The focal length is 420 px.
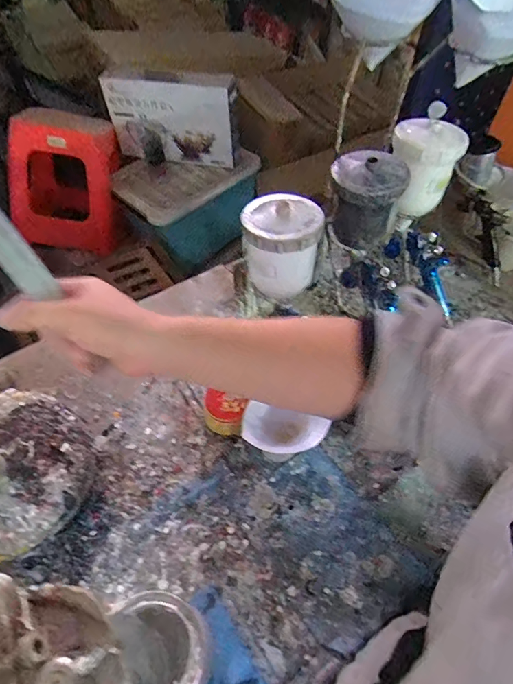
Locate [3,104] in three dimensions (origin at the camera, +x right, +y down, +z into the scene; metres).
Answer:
(-0.829, -0.776, 1.412)

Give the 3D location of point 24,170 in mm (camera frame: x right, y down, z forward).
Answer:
(-766, -565, 1416)

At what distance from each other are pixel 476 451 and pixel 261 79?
1958 millimetres

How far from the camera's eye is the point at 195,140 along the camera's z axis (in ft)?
5.137

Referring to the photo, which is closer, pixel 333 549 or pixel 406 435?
pixel 406 435

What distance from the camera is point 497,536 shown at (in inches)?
10.55

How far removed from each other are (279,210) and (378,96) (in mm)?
401

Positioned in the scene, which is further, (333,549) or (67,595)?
(333,549)

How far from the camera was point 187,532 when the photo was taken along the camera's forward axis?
0.596 m

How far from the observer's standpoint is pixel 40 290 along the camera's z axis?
38.7 centimetres

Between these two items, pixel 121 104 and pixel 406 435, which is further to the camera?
pixel 121 104

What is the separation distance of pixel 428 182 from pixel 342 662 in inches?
27.50

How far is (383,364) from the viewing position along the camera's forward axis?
1.241ft

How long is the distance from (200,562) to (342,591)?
0.194 m

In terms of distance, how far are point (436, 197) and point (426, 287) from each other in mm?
179

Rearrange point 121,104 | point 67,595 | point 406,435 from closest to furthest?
point 67,595, point 406,435, point 121,104

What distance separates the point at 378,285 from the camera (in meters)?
0.712

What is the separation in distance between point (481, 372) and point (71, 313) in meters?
0.328

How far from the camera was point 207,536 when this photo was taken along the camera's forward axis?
0.592 meters

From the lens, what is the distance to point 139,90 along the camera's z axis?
1.424m

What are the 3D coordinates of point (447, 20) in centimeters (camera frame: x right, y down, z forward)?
(25.6, -43.1, 57.8)

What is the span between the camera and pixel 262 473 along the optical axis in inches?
25.45

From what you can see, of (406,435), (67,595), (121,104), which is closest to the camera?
(67,595)
